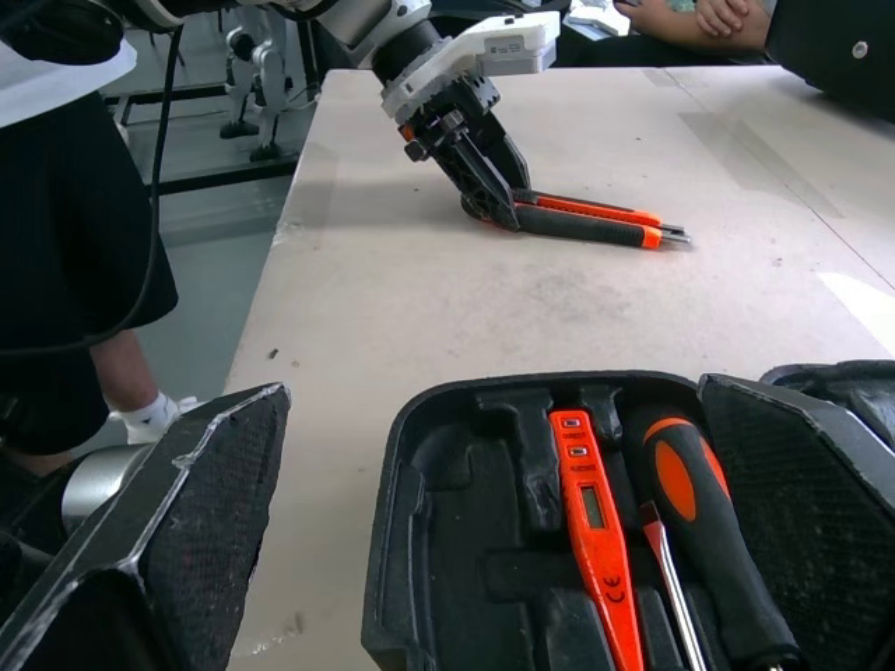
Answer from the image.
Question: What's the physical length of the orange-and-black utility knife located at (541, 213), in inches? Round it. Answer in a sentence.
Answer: The longest measurement of the orange-and-black utility knife located at (541, 213) is around 4 in.

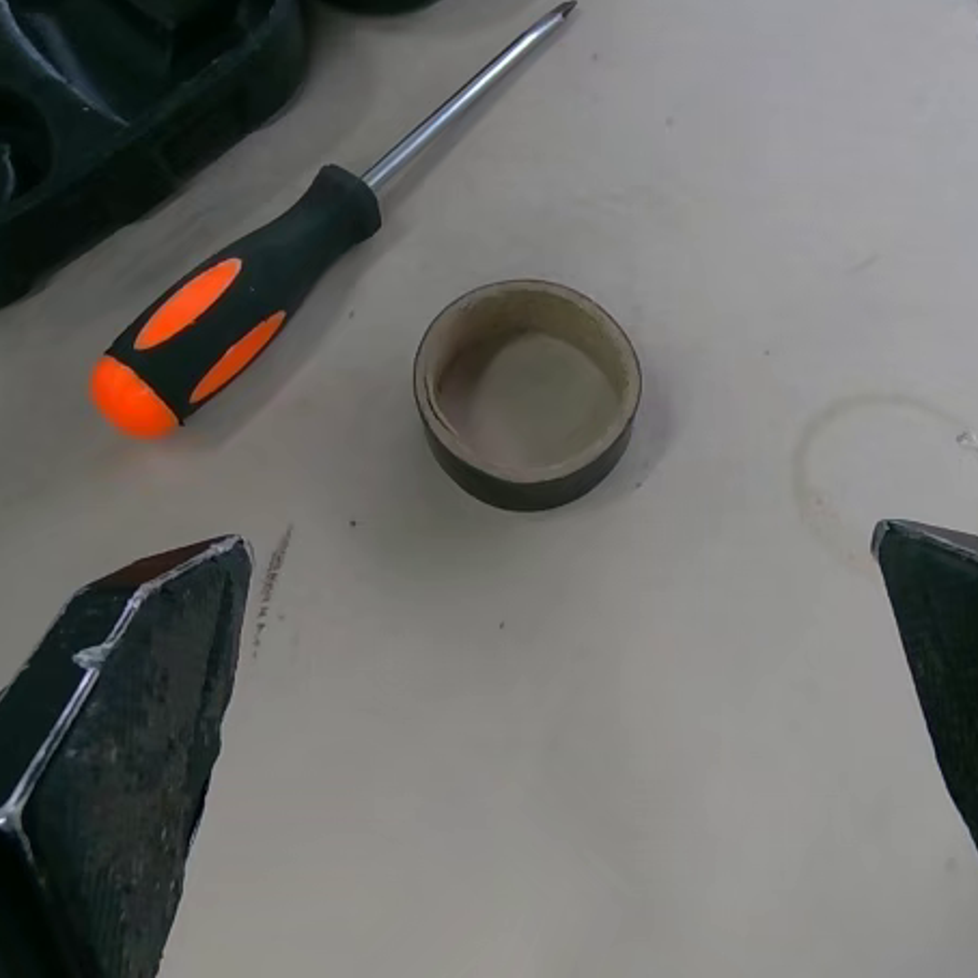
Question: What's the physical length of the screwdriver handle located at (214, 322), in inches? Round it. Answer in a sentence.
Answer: The longest measurement of the screwdriver handle located at (214, 322) is around 3 in.

